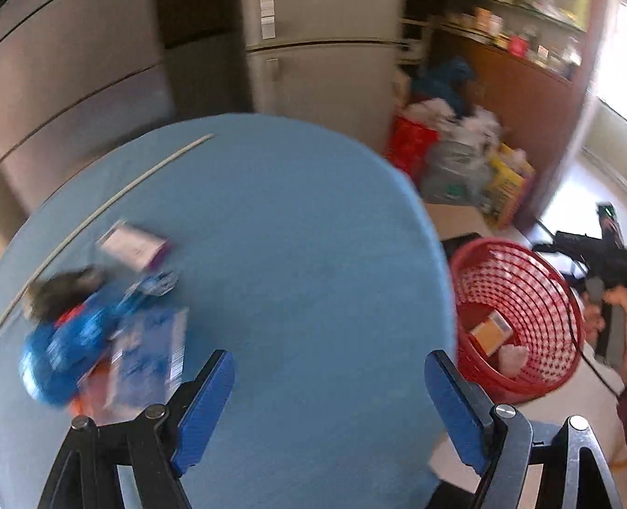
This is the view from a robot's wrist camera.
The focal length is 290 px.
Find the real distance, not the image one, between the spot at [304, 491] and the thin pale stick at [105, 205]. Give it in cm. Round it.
51 cm
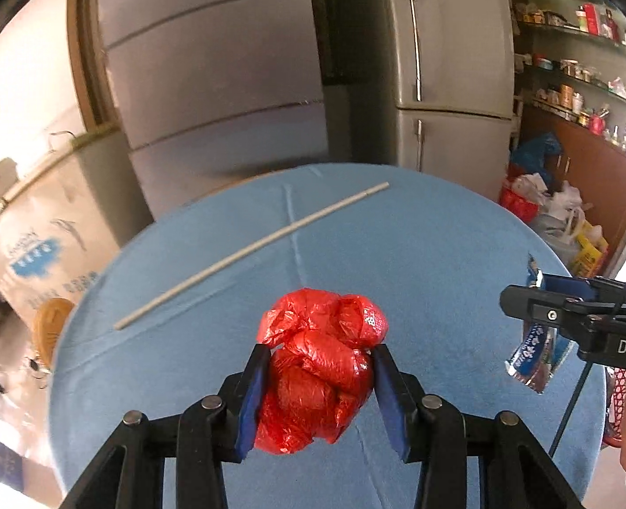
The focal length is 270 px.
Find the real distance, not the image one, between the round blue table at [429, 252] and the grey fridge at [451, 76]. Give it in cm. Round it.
68 cm
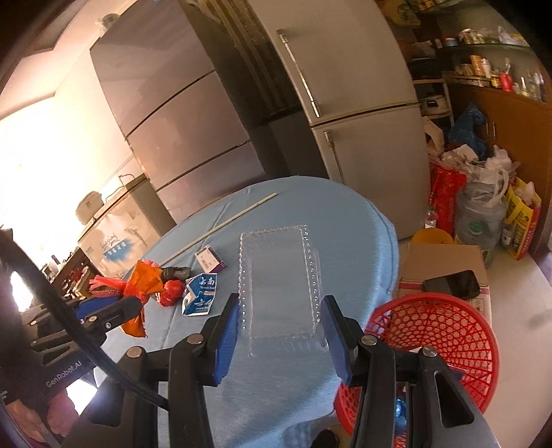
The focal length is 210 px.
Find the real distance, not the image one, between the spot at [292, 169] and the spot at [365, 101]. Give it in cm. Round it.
90 cm
